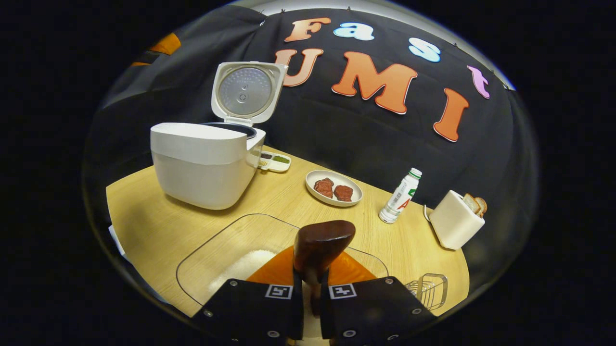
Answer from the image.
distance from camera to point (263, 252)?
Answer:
From the lens, point (263, 252) is about 9.4 inches away.
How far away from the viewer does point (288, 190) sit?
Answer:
Seen from the camera, point (288, 190) lies at a depth of 18.9 inches.
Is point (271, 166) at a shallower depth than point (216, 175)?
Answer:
no
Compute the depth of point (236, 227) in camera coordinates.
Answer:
The distance between the lens and point (236, 227) is 11.0 inches.
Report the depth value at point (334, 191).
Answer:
The distance between the lens and point (334, 191) is 20.8 inches.
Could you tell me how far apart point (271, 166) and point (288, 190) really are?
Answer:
In the real scene, point (271, 166) and point (288, 190) are separated by 6.2 inches, point to point.
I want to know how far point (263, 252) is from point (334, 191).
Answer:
The actual distance between point (263, 252) and point (334, 191) is close to 13.7 inches.
